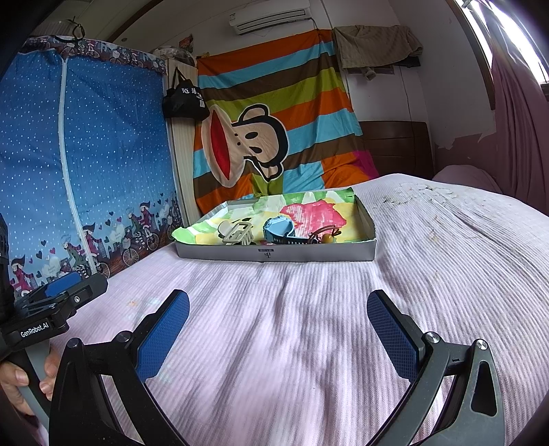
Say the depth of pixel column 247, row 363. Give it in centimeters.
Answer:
Depth: 16.3 centimeters.
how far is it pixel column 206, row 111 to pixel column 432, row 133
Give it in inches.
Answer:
approx 71.4 inches
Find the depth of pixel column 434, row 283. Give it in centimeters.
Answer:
Around 17.5 centimeters.
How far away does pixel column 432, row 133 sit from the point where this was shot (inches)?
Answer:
Roughly 49.1 inches.
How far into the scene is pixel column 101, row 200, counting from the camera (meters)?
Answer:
0.687 meters from the camera.
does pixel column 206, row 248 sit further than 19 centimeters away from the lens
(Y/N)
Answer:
Y.
